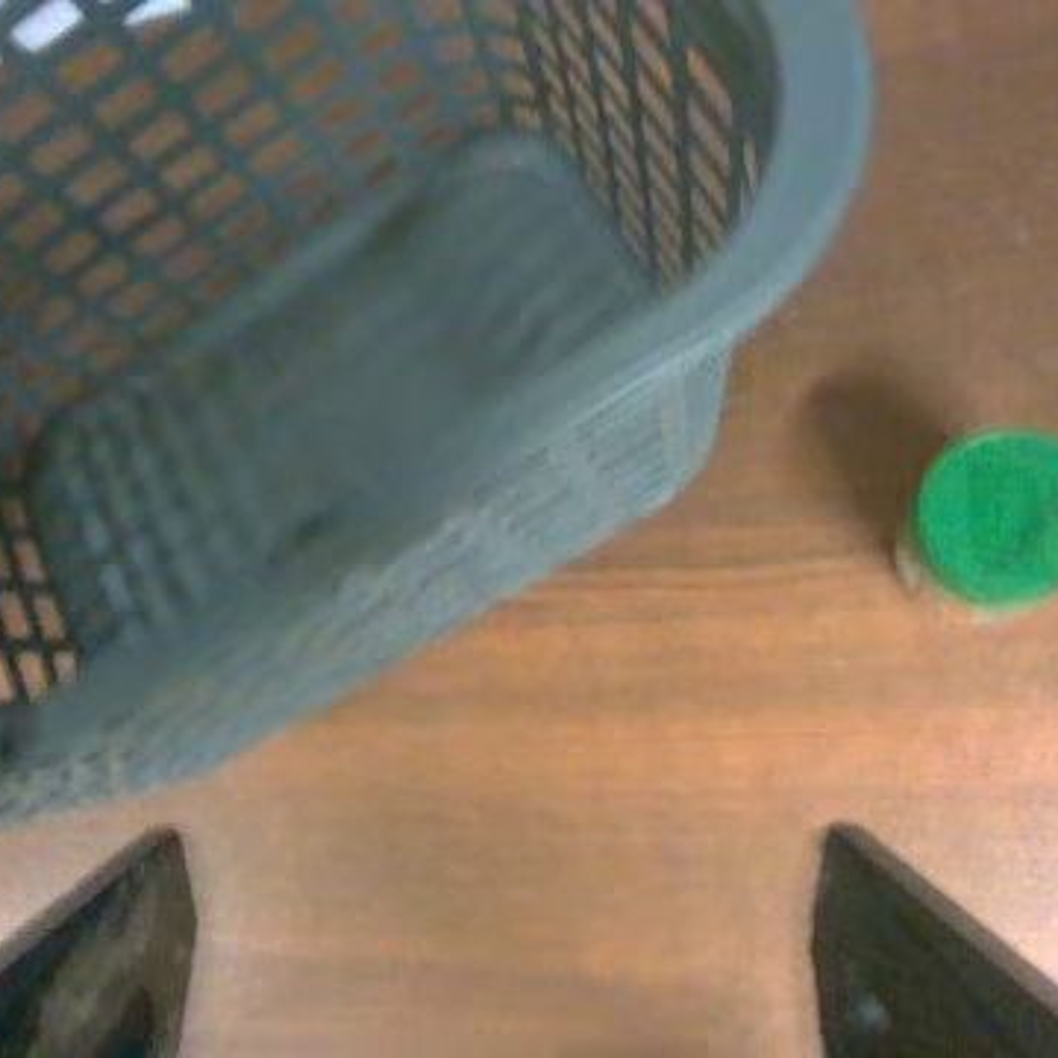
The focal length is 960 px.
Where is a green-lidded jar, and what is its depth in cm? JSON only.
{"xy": [1006, 527], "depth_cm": 36.0}
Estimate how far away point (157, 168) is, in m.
0.453
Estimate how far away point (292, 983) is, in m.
0.486
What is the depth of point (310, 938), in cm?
48.8
